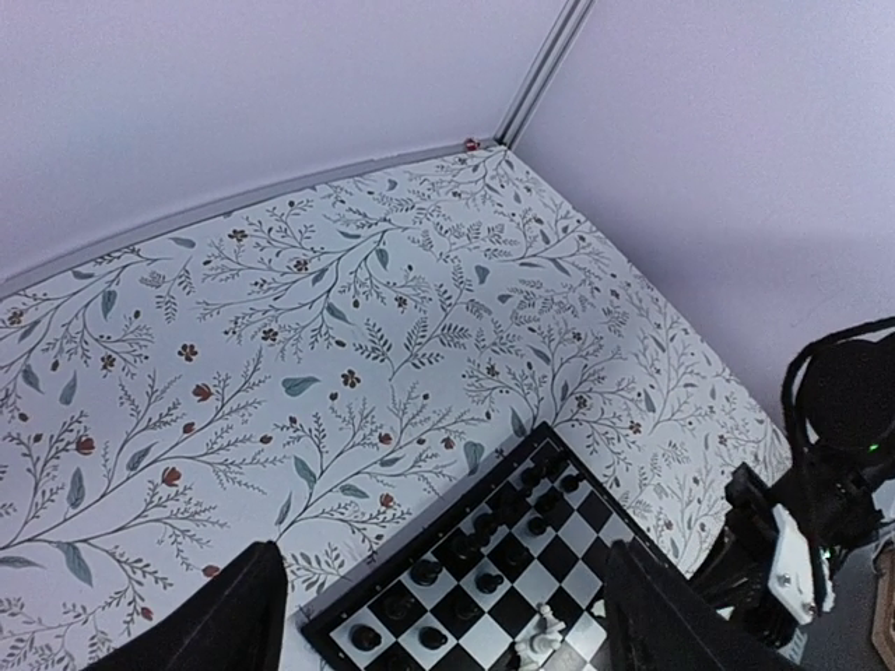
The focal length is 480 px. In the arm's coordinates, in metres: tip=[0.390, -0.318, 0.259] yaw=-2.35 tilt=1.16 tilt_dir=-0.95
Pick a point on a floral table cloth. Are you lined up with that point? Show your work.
Floral table cloth: at (287, 369)
Going straight down, the gripper lands at: (311, 620)
Gap right in the image ≈ -0.044 m
Gap up in the image ≈ 0.197 m
Image right, in the arm's axes = (cos(yaw), sin(yaw)) = (cos(-2.35), sin(-2.35)) = (-0.703, -0.711)
Image up, in the arm's axes = (-sin(yaw), cos(yaw)) = (0.711, -0.703)
Move = gap right × image right + gap up × image up = -0.044 × (-0.703, -0.711) + 0.197 × (0.711, -0.703) = (0.171, -0.107) m
Goal = tip + move = (0.390, -0.318) + (0.171, -0.107) = (0.561, -0.425) m
Length of the move = √(0.171² + (-0.107)²) = 0.202 m
Lined up (within 0.02 m)? 0.202 ≥ 0.02, so no
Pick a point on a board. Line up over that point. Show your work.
Board: at (554, 566)
Going straight down, the gripper lands at: (311, 620)
Gap right in the image ≈ 0.187 m
Gap up in the image ≈ 0.051 m
Image right, in the arm's axes = (cos(yaw), sin(yaw)) = (cos(-2.35), sin(-2.35)) = (-0.703, -0.711)
Image up, in the arm's axes = (-sin(yaw), cos(yaw)) = (0.711, -0.703)
Move = gap right × image right + gap up × image up = 0.187 × (-0.703, -0.711) + 0.051 × (0.711, -0.703) = (-0.095, -0.169) m
Goal = tip + move = (0.390, -0.318) + (-0.095, -0.169) = (0.295, -0.487) m
Length of the move = √((-0.095)² + (-0.169)²) = 0.194 m
Lined up already (within 0.02 m)? 0.194 ≥ 0.02, so no
